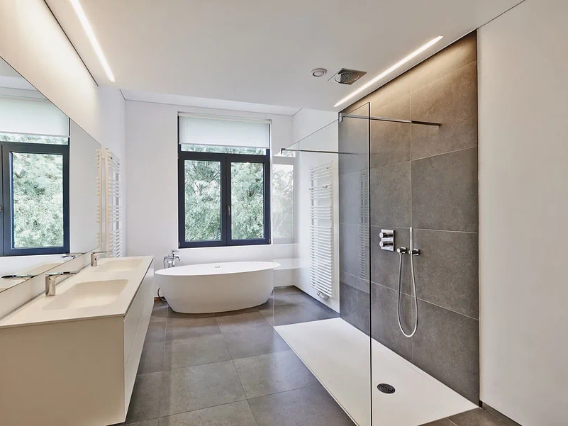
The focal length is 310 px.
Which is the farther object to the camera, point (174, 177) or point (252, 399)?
point (174, 177)

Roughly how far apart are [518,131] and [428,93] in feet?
2.64

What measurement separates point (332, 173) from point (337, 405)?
1783 mm

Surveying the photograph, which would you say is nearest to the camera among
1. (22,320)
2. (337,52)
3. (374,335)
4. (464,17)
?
(22,320)

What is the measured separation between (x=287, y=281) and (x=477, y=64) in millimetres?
2489

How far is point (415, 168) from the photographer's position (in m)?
2.62

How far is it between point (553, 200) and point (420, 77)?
4.50 feet

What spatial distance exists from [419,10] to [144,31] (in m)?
1.74

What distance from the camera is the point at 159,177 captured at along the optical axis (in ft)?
15.1

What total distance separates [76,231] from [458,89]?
9.82 ft

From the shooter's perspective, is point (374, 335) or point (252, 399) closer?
point (252, 399)

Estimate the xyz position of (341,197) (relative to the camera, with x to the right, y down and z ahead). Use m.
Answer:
(0.46, -0.13, 2.53)

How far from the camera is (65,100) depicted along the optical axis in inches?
84.8

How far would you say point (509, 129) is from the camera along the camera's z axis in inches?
75.6

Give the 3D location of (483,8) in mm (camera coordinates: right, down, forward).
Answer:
(1176, -1209, 1868)

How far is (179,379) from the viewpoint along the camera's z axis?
8.09 ft

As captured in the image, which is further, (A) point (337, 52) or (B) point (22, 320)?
(A) point (337, 52)

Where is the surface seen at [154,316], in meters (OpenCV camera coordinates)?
(-1.67, 1.33, 3.90)

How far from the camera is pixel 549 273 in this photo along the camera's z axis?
5.70 ft

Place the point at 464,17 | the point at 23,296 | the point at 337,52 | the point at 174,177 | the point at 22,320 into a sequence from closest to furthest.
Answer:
the point at 22,320, the point at 23,296, the point at 464,17, the point at 337,52, the point at 174,177

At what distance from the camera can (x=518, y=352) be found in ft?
6.20

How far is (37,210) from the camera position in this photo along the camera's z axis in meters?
1.74

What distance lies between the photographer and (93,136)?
2824mm
